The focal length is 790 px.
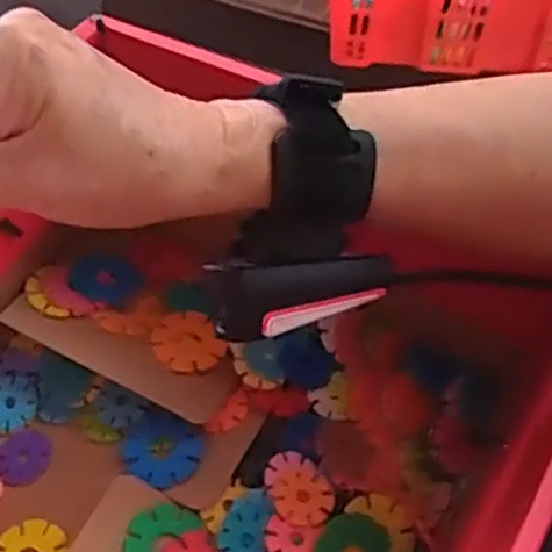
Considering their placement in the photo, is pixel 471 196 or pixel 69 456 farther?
pixel 69 456

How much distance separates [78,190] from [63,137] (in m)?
0.017

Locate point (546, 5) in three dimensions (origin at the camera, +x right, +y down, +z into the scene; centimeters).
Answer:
(28.2, -28.4, 85.5)

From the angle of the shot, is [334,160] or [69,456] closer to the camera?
[334,160]

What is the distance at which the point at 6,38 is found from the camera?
225 millimetres

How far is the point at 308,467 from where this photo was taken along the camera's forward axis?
1.386 feet

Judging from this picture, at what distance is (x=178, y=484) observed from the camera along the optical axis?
0.411 m

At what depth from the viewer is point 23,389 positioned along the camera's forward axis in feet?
1.464

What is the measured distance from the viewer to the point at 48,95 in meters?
0.231

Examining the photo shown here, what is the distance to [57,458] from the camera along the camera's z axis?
1.410ft

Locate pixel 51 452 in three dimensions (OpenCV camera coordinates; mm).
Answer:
(-126, 99, 432)

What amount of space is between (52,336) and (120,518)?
105 mm

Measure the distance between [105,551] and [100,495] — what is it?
0.110ft

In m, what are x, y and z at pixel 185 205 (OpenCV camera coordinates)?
(-0.031, -0.024, 0.262)

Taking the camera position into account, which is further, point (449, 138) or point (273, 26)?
point (273, 26)

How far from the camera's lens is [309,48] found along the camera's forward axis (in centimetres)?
106.1

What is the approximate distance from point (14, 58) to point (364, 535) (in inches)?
11.42

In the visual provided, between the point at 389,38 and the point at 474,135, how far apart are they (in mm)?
668

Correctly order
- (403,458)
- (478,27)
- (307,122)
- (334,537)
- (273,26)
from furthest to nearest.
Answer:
(273,26)
(478,27)
(403,458)
(334,537)
(307,122)

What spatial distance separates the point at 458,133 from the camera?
0.936ft

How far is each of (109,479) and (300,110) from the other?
241 millimetres

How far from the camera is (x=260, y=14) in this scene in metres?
1.035

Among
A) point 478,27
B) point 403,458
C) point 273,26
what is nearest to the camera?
point 403,458
